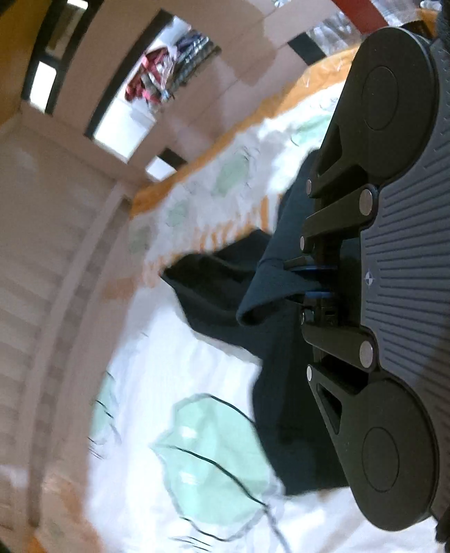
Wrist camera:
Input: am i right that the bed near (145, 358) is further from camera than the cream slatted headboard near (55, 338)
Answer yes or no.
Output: No.
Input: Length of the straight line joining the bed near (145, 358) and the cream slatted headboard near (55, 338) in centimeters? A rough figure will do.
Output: Looks like 59 cm.
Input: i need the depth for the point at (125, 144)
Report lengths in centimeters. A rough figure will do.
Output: That's 103 cm.
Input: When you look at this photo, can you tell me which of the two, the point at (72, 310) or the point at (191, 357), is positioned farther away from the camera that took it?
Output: The point at (72, 310) is farther.
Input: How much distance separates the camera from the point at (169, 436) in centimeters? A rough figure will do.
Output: Looks like 37 cm.
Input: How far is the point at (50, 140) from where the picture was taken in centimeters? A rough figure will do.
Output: Roughly 92 cm from the viewpoint.
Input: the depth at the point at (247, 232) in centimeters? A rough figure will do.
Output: 47 cm.
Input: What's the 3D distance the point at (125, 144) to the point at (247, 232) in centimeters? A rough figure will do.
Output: My estimate is 96 cm.
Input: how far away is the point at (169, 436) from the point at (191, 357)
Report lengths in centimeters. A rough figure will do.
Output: Roughly 15 cm.
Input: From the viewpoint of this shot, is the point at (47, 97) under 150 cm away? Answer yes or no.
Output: Yes.
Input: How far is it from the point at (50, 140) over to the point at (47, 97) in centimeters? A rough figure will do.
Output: Roughly 27 cm in a straight line.
